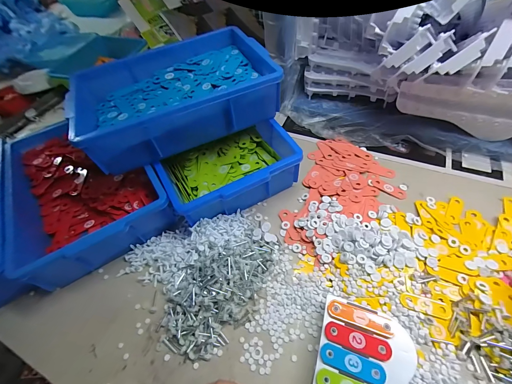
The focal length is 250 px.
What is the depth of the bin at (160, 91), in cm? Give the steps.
Edges: (68, 138), (280, 66)
True size ≈ 45.1 cm
Size in the image = sqrt((280 - 68)^2 + (138 - 66)^2) = 224 px
Distance from the camera = focal length * true size / size in the image = 250 * 45.1 / 224 = 50.3 cm
